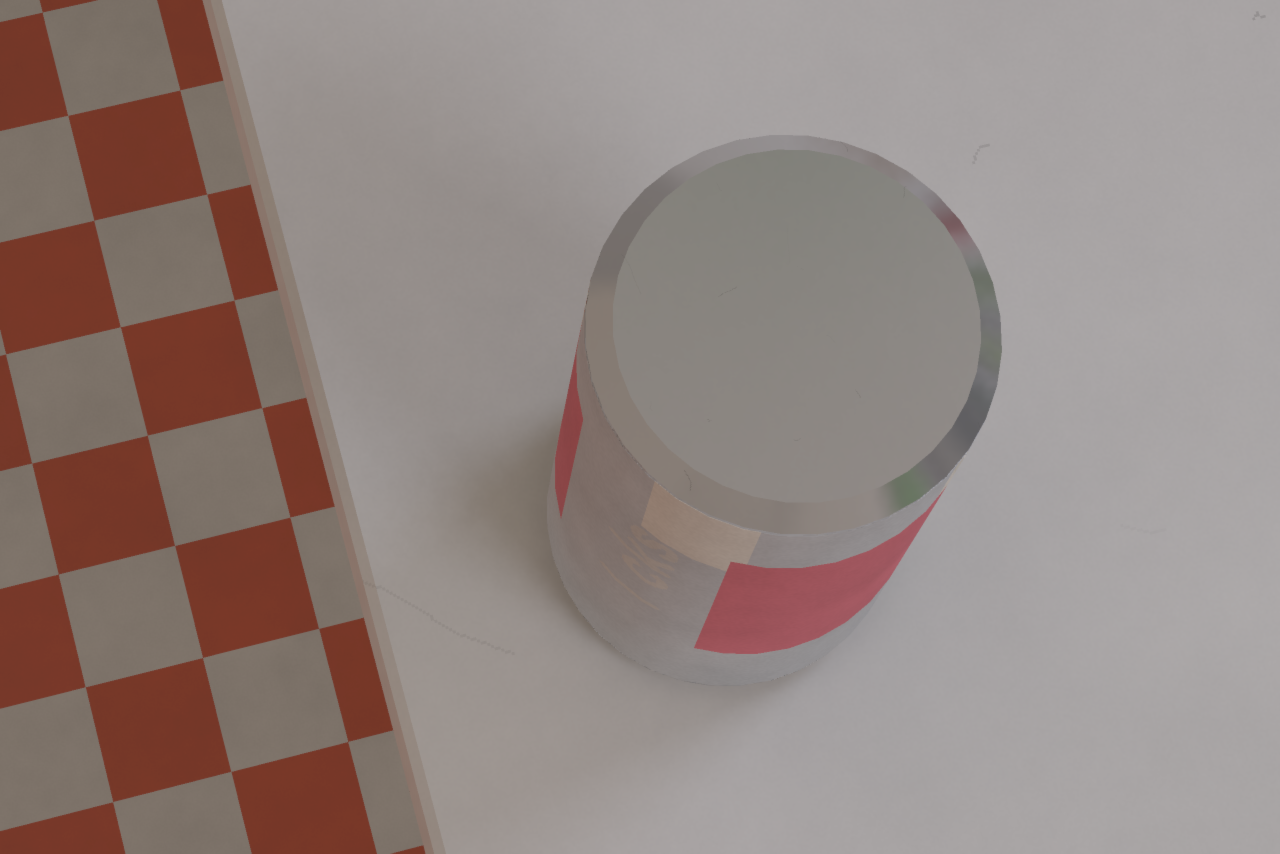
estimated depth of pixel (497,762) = 64.8 centimeters
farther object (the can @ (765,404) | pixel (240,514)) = pixel (240,514)
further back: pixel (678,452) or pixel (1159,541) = pixel (1159,541)
